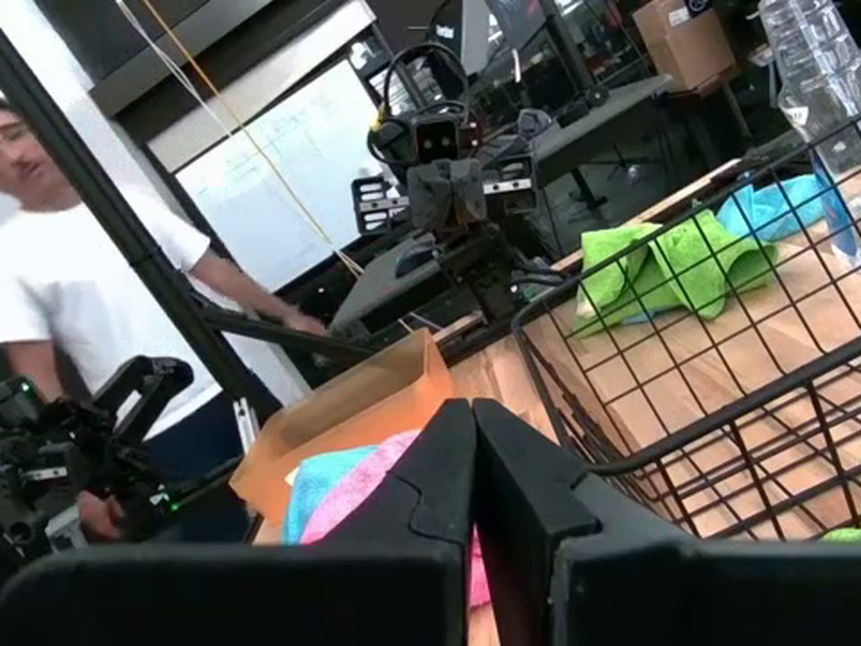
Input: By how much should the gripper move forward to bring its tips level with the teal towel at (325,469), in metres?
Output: Approximately 0.337 metres.
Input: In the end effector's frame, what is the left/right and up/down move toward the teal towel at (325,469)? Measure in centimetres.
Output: Left: 9.7 centimetres and down: 24.2 centimetres.
